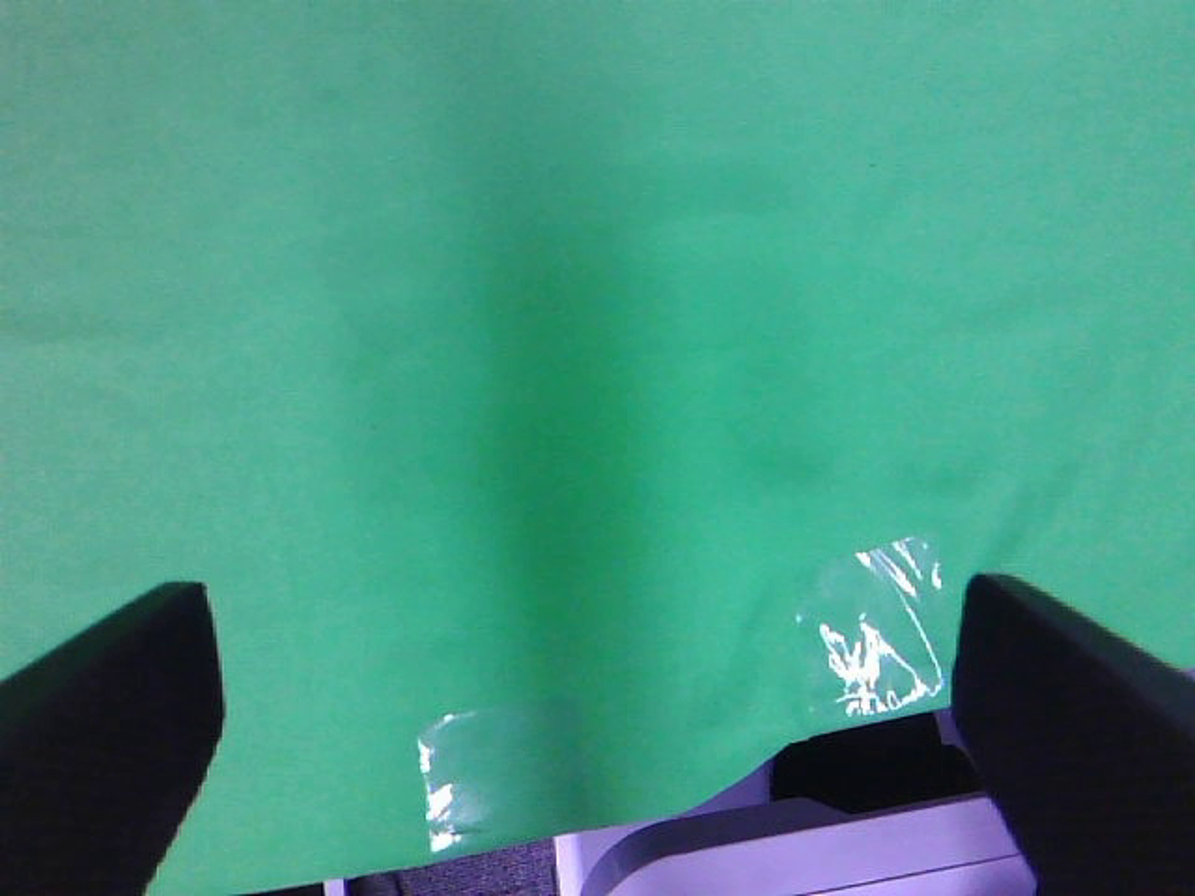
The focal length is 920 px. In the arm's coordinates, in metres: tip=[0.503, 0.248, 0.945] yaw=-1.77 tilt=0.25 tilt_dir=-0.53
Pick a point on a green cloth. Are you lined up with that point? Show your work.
Green cloth: pixel (499, 340)
Going straight down, the gripper lands at: (532, 412)
Offset right in the picture ≈ -0.013 m
Offset up in the picture ≈ 0.027 m
Picture right, in the arm's axes = (cos(yaw), sin(yaw)) = (cos(-1.77), sin(-1.77)) = (-0.198, -0.980)
Picture up, in the arm's axes = (-sin(yaw), cos(yaw)) = (0.980, -0.198)
Move = offset right × picture right + offset up × picture up = -0.013 × (-0.198, -0.980) + 0.027 × (0.980, -0.198) = (0.029, 0.007) m
Goal = tip + move = (0.503, 0.248) + (0.029, 0.007) = (0.532, 0.255) m
Length of the move = √(0.029² + 0.007²) = 0.030 m
Lined up (within 0.02 m)? 0.030 ≥ 0.02, so no
